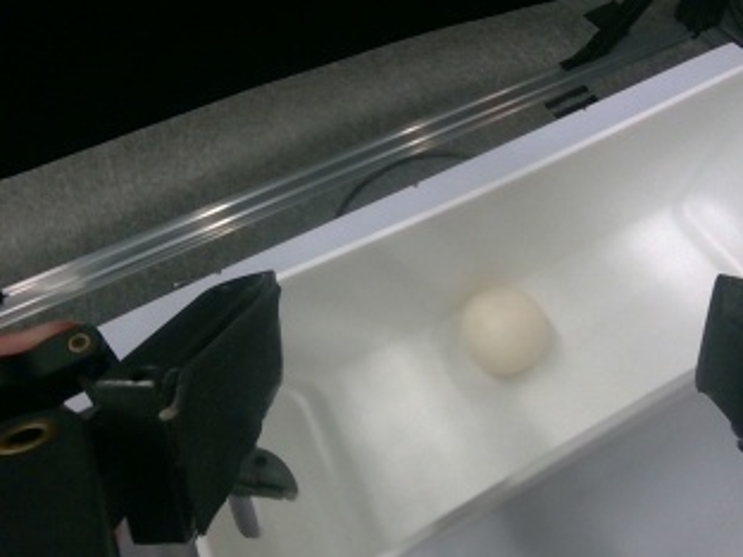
Question: Estimate the distance between the camera and the ball. (Unit: metres) Leave out the unit.
Answer: 0.257

Question: is the ball thinner than 0.03 m across
(yes/no)
Answer: no

Question: Camera-to-white bin range? (Unit: metres) Leave out the unit.
Answer: 0.266

Question: Estimate the true distance between the ball near (x=506, y=332) and the white bin near (x=696, y=167). (Unit: metres) Leave out the unit.
Answer: 0.130

